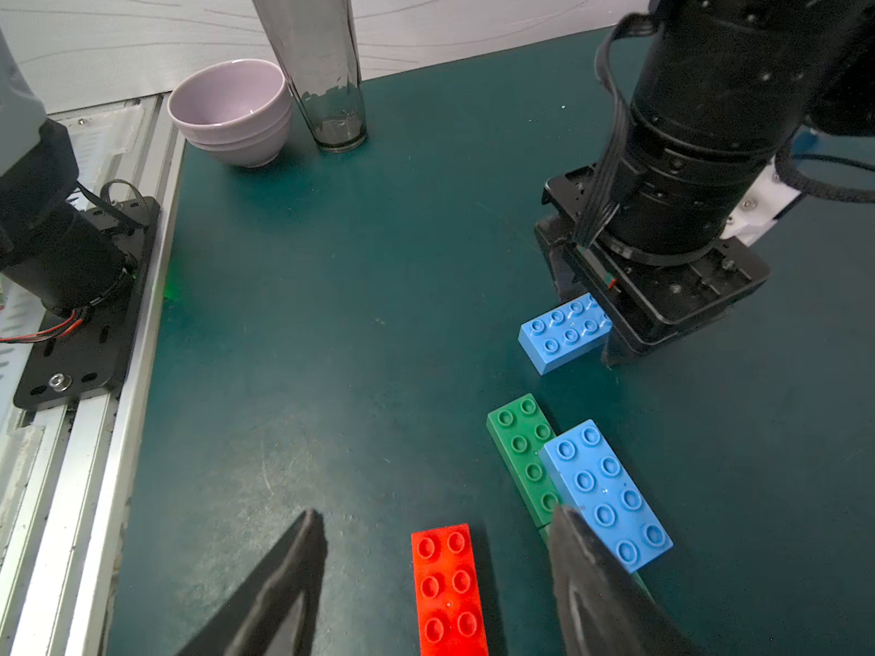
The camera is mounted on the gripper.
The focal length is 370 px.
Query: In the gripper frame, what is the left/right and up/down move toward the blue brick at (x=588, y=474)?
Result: The in-plane displacement from the gripper axis to the blue brick at (x=588, y=474) amounts to 8.5 centimetres right and 6.8 centimetres down.
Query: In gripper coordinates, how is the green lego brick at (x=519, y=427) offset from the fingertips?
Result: The gripper should go 5.7 centimetres right, 7.1 centimetres down and 12.1 centimetres forward.
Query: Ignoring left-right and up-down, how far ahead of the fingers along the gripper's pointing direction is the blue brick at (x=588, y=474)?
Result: Around 8.3 centimetres forward.
